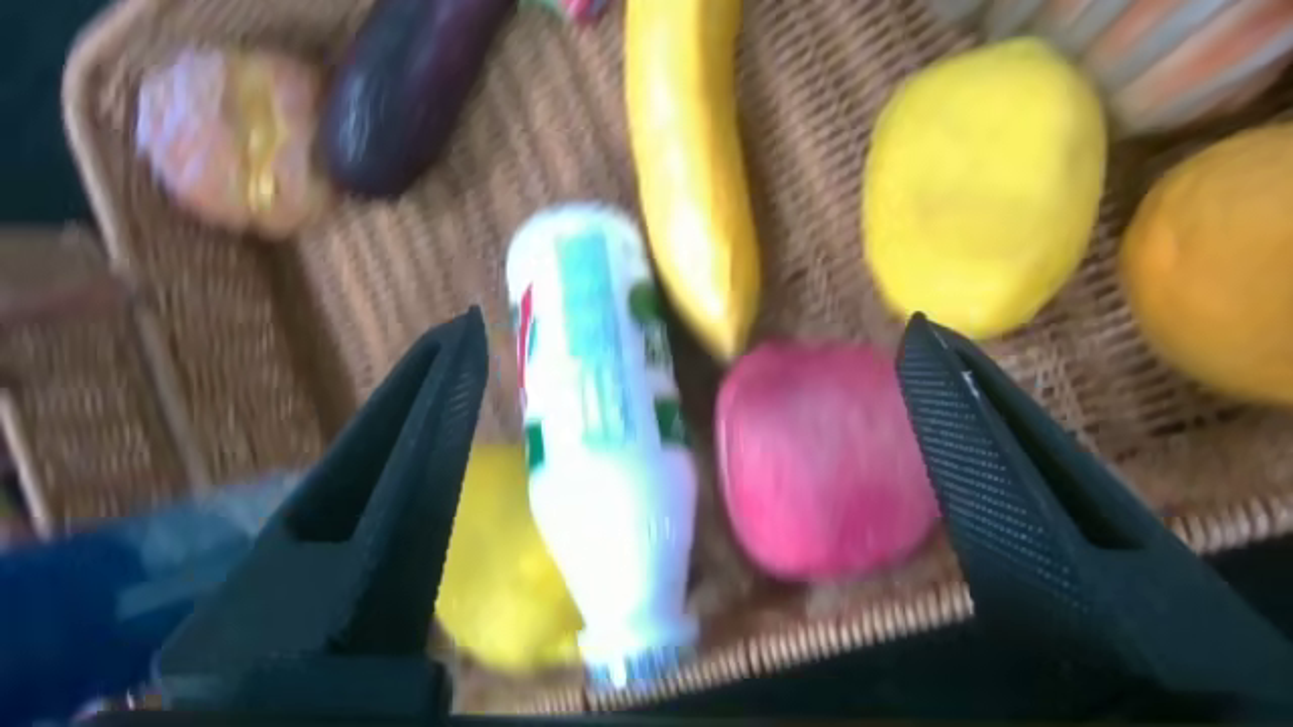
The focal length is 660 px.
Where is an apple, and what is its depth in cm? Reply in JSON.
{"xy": [821, 455], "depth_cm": 17.1}
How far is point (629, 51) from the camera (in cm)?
22.1
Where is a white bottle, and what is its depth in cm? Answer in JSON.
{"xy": [605, 423], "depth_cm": 18.7}
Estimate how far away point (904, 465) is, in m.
0.170
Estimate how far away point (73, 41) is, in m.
0.349
